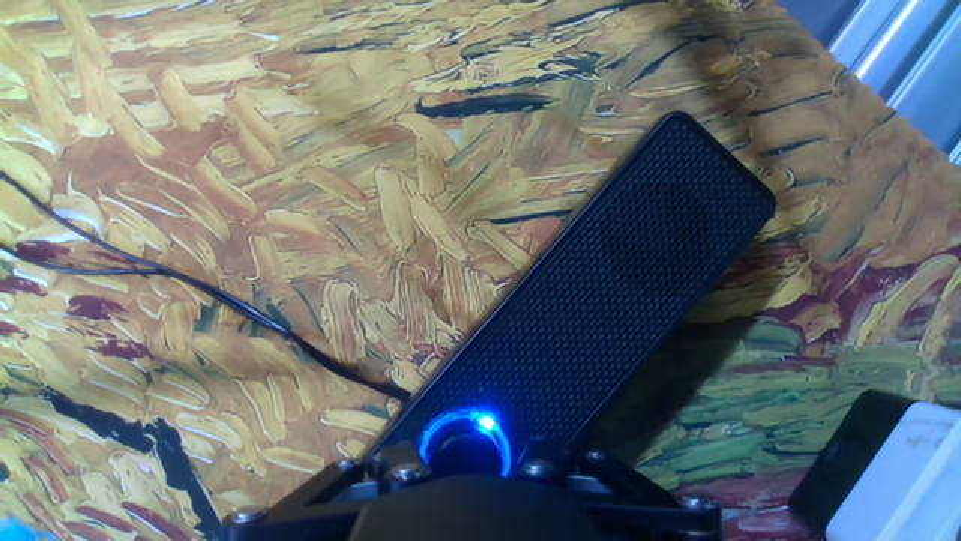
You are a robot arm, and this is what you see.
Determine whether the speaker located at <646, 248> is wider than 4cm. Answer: Yes.
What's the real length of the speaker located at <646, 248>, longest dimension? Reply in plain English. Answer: Roughly 14.3cm at its longest.
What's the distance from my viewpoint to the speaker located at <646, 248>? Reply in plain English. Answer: About 26.5cm from the camera.
